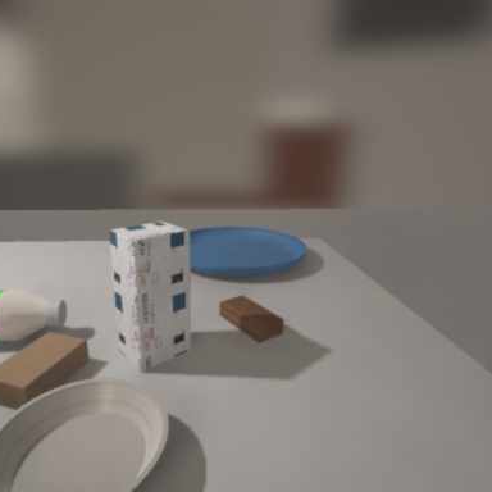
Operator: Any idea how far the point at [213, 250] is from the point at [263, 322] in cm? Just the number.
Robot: 32.5
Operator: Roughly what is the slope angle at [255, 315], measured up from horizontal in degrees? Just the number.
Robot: 1
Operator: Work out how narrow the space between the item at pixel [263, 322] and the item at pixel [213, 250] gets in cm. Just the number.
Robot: 8.0
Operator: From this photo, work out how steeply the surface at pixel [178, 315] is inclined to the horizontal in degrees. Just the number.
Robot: 90
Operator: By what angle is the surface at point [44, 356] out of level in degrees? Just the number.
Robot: 0
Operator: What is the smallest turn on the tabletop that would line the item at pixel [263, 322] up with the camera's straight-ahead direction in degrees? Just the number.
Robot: 39
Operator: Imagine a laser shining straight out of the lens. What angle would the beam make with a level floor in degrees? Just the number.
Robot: 17
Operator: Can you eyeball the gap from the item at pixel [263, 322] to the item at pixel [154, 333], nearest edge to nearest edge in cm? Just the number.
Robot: 7.0
